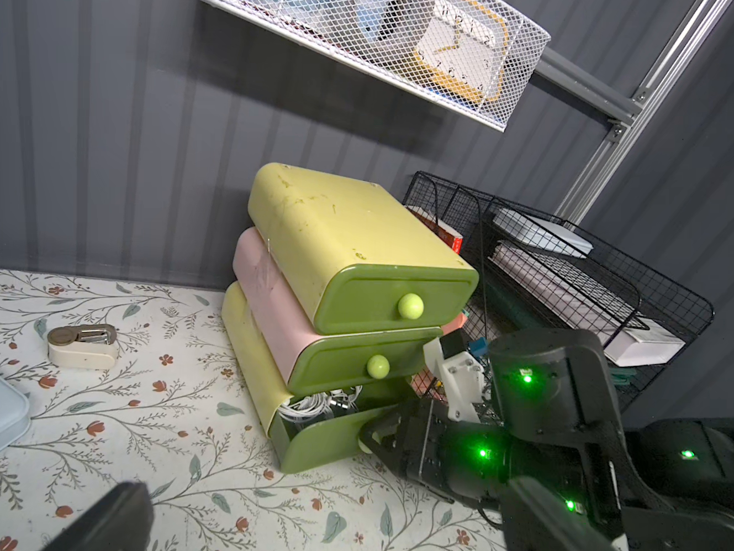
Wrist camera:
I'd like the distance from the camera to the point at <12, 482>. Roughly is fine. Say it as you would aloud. Twenty-six centimetres
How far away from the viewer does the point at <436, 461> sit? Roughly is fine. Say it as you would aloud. Thirty-two centimetres
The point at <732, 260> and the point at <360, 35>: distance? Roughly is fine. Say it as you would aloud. Sixty-six centimetres
